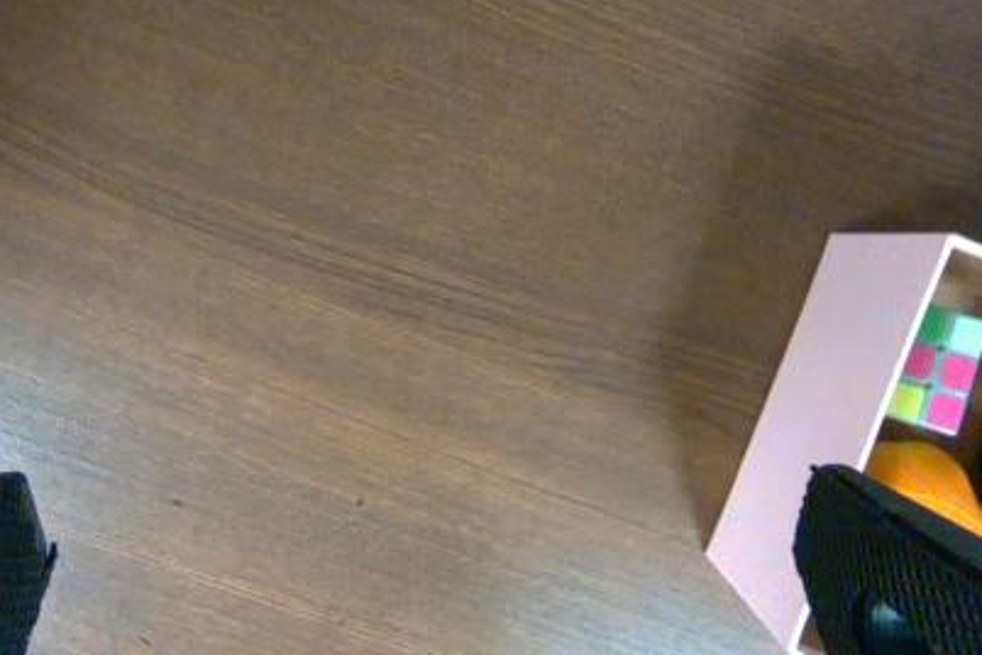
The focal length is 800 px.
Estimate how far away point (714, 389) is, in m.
0.427
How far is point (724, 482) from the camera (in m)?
0.426
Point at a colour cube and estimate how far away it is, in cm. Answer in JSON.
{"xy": [934, 384], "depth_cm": 36.7}
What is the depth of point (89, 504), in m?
0.431
